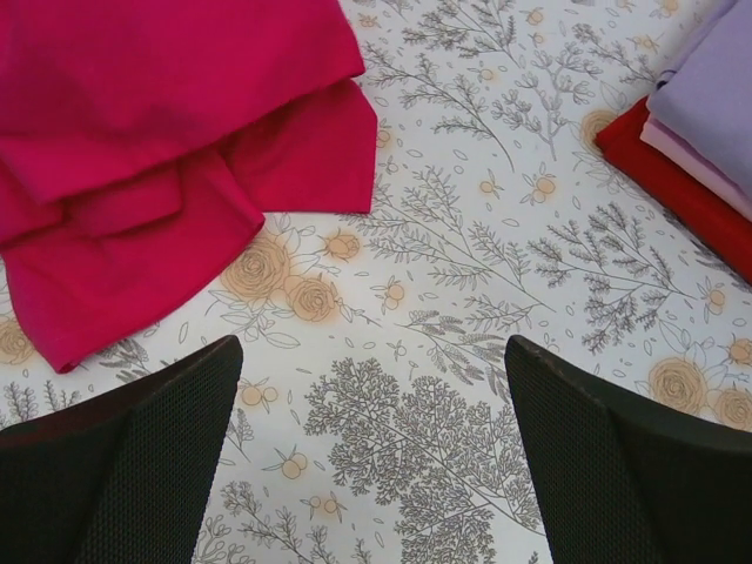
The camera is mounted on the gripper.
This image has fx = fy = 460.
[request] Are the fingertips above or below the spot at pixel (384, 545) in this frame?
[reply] The fingertips appear above the spot at pixel (384, 545) in the frame.
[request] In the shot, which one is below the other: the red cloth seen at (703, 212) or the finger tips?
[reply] In the shot, the finger tips are below the red cloth seen at (703, 212).
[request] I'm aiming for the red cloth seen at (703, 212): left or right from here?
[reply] I'm going with right.
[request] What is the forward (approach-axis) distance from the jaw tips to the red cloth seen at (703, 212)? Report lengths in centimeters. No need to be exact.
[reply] 15 cm along the approach axis.
